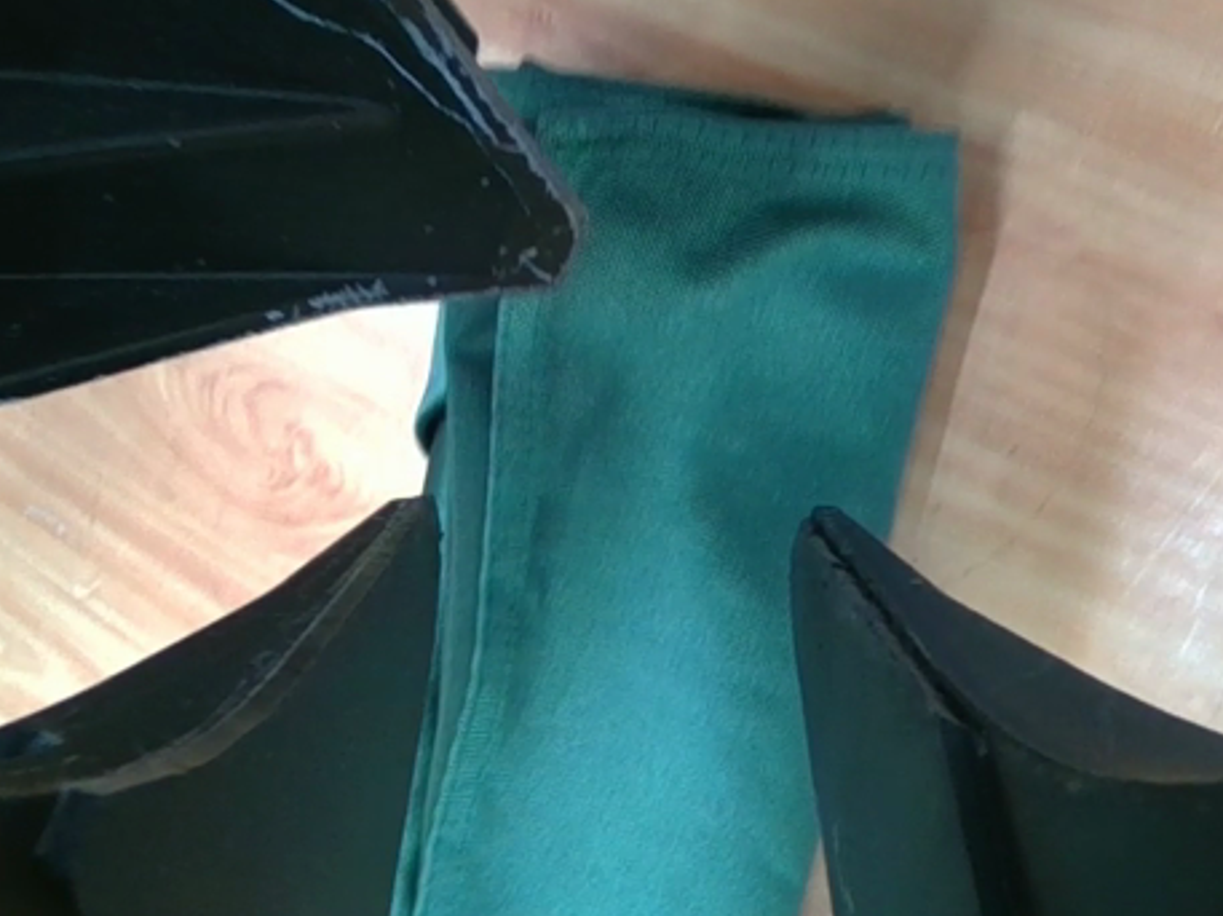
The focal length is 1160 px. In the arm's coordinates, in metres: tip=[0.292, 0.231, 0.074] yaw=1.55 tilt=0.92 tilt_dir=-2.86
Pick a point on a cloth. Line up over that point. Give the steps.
Cloth: pixel (670, 405)
Spot straight below the gripper: (719, 498)
Gap right in the picture ≈ -0.007 m
Gap up in the picture ≈ 0.016 m
Picture right, in the arm's axes = (cos(yaw), sin(yaw)) = (cos(1.55), sin(1.55)) = (0.021, 1.000)
Picture up, in the arm's axes = (-sin(yaw), cos(yaw)) = (-1.000, 0.021)
Move = gap right · picture right + gap up · picture up = -0.007 · (0.021, 1.000) + 0.016 · (-1.000, 0.021) = (-0.016, -0.007) m
New position = tip + move = (0.292, 0.231) + (-0.016, -0.007) = (0.276, 0.224) m
Distance to move = √((-0.016)² + (-0.007)²) = 0.017 m
Lined up to begin with (within 0.02 m)? 0.017 < 0.02, so yes
